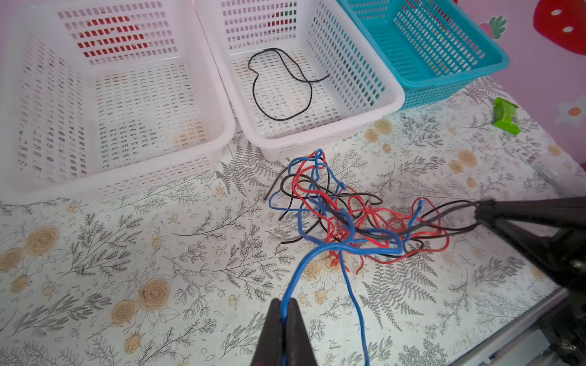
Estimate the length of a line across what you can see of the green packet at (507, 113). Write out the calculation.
Actual size ≈ 7.0 cm
Opposite edges: (507, 100), (507, 131)
Size in the image = 131 - 100 = 31 px
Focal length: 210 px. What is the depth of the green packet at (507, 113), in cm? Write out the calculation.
Distance from the camera = focal length × actual size / size in the image = 210 × 7.0 / 31 = 47.4 cm
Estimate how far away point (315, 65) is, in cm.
46.9
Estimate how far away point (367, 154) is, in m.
0.399
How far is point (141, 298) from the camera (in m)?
0.279
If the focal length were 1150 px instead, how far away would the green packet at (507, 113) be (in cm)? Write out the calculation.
Distance from the camera = focal length × actual size / size in the image = 1150 × 7.0 / 31 = 259.7 cm
